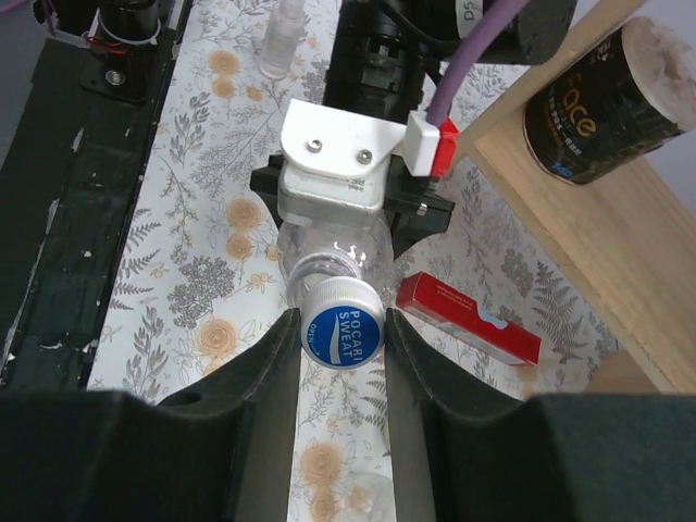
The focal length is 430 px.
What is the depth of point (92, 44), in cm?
49.2
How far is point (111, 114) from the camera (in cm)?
48.2
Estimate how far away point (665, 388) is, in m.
0.379
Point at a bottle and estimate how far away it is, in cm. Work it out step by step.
Pixel: (284, 33)
Opposite edges: (265, 33), (298, 42)
Apparent span = √((298 - 265)² + (42 - 33)²) = 34 px
Actual span ≈ 4.1 cm
Depth = focal length × actual span / apparent span = 430 × 4.1 / 34 = 51.9 cm
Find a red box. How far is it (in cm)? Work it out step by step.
Pixel: (426, 298)
Opposite edges: (401, 284), (538, 357)
Apparent span = √((538 - 401)² + (357 - 284)²) = 155 px
Actual span ≈ 19.7 cm
Depth = focal length × actual span / apparent span = 430 × 19.7 / 155 = 54.7 cm
